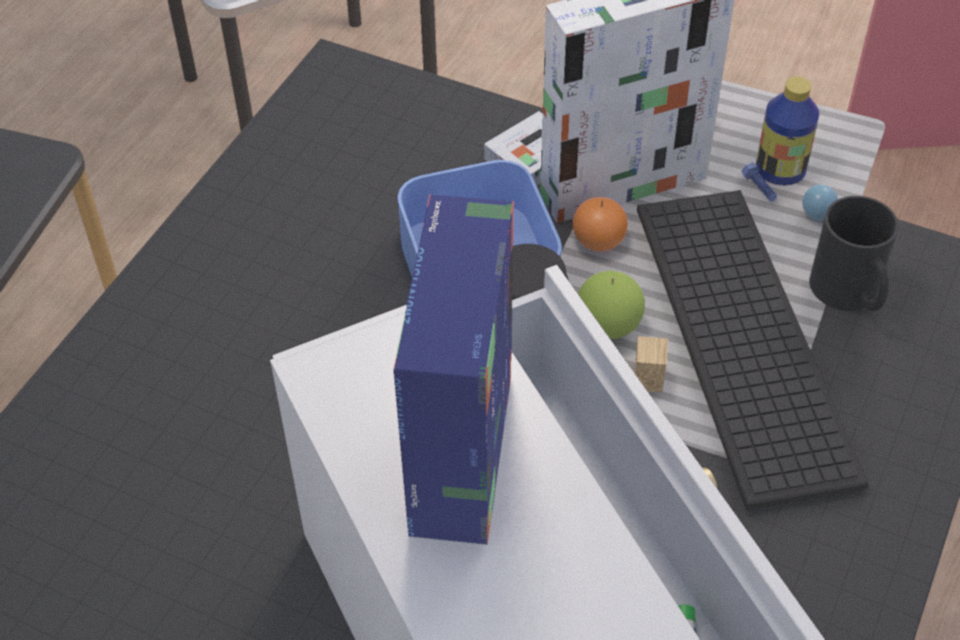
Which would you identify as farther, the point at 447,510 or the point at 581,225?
the point at 581,225

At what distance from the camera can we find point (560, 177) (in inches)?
65.83

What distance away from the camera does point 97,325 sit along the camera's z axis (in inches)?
64.44

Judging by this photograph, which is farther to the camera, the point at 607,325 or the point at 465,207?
the point at 607,325

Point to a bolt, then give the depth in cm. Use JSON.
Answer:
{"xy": [758, 180], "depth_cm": 175.6}

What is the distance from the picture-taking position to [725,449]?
1.509 metres

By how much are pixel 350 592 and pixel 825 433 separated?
0.541 metres

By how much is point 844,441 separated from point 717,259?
0.909 feet

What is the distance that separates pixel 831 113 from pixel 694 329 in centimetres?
43.0

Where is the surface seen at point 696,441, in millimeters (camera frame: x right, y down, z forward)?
(230, 129, 1525)

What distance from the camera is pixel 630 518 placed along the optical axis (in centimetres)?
129.2

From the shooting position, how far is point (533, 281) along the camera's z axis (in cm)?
149.0

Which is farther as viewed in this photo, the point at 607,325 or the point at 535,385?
the point at 607,325

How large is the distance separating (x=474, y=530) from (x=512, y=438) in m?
0.107

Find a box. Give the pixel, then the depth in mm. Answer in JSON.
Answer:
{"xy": [629, 97], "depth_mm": 1617}

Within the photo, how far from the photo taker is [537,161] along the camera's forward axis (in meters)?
1.761

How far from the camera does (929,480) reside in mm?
1492

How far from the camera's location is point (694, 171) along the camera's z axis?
1.758 metres

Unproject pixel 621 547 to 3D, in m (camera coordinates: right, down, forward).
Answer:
(0.110, 0.177, 1.116)
